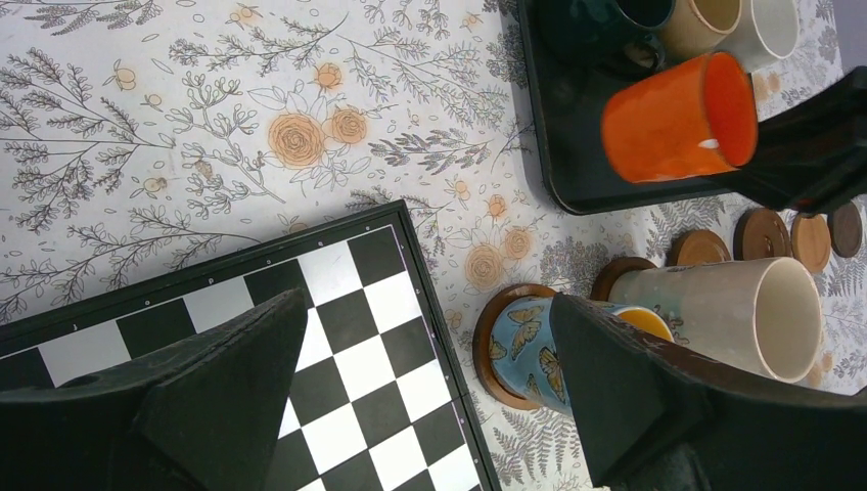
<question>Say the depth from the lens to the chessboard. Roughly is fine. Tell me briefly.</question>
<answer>310 millimeters from the camera.</answer>
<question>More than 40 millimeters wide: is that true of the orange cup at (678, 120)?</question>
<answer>yes</answer>
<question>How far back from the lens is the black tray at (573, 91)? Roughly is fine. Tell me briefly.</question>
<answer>Depth: 433 millimeters.</answer>
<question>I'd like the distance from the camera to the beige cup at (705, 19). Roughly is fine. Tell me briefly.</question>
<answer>About 422 millimeters.</answer>
